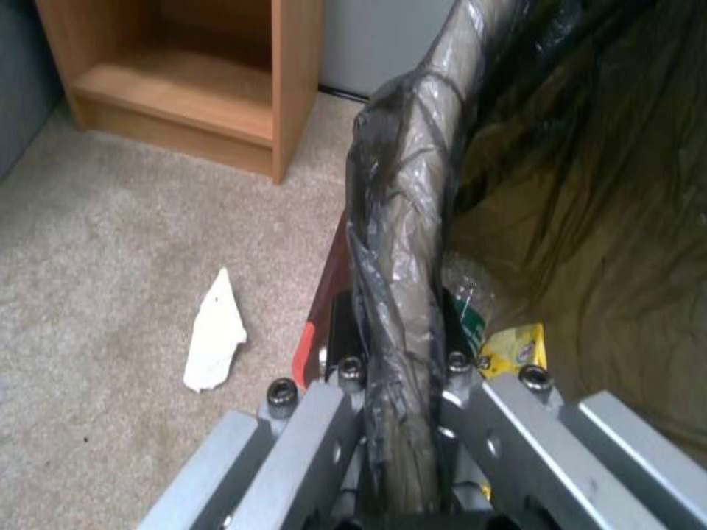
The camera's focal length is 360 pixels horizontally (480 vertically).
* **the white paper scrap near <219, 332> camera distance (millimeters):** 459
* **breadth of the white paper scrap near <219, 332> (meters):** 0.07
